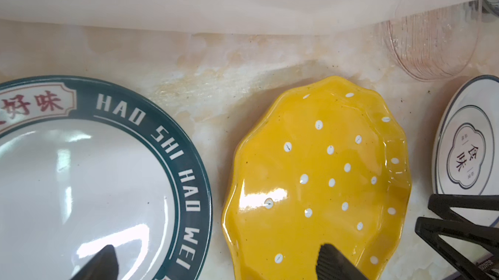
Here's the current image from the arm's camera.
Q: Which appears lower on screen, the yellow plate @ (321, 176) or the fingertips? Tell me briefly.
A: The fingertips are lower in the frame.
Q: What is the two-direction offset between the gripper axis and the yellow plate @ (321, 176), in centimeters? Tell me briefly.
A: You'd move 9.4 cm right and 6.2 cm down.
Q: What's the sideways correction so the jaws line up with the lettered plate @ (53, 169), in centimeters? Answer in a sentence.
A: With respect to the gripper tips, the lateral displacement of the lettered plate @ (53, 169) is 10.6 cm left.
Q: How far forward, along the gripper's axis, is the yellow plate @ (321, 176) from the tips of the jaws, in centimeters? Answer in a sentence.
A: For the fingertips to be even with the yellow plate @ (321, 176), the arm must advance 11.7 cm.
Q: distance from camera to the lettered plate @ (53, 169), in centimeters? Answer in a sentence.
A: From where the picture was taken, the lettered plate @ (53, 169) is about 15.8 cm away.
